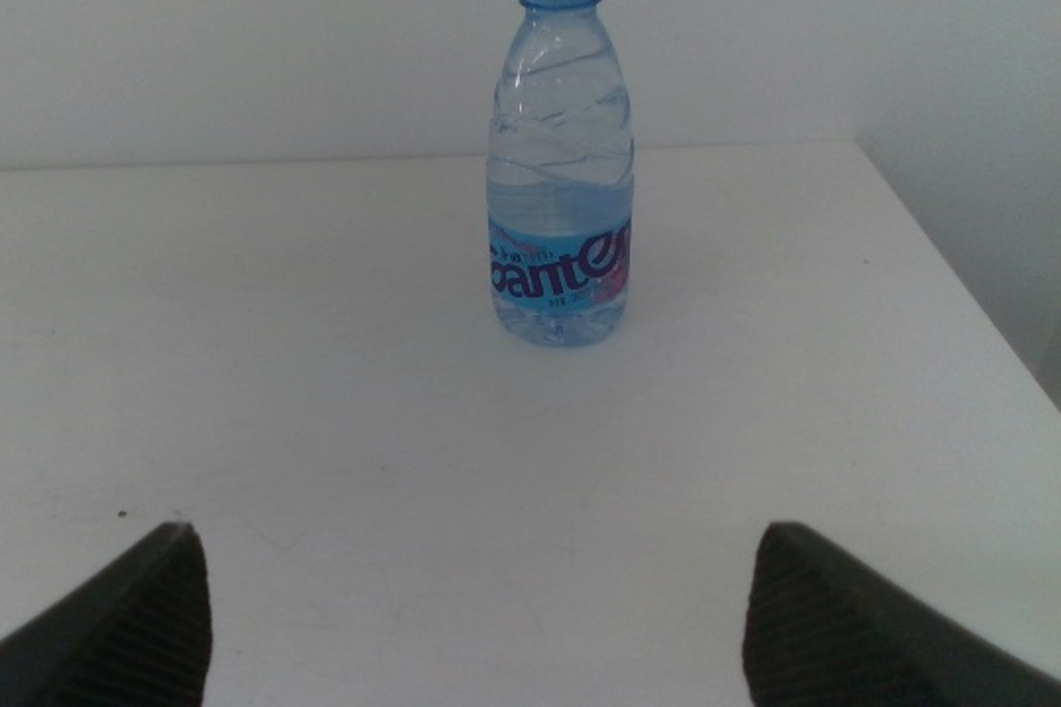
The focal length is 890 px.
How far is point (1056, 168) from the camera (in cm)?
57.8
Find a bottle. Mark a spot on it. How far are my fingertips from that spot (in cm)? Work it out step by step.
Where the fingertips would meet: at (480, 589), depth ≈ 11.9 cm
Bottle: at (560, 138), depth ≈ 35.5 cm
Ahead = object depth − fingertip depth = 35.5 − 11.9 = 23.6 cm
Right of the fingertips ≈ 4.5 cm
Down from the fingertips ≈ -11.6 cm
Total distance = √(ahead² + right² + down²) = √(23.6² + 4.5² + (-11.6)²) = 26.7 cm
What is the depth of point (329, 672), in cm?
28.2
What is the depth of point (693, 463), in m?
0.348
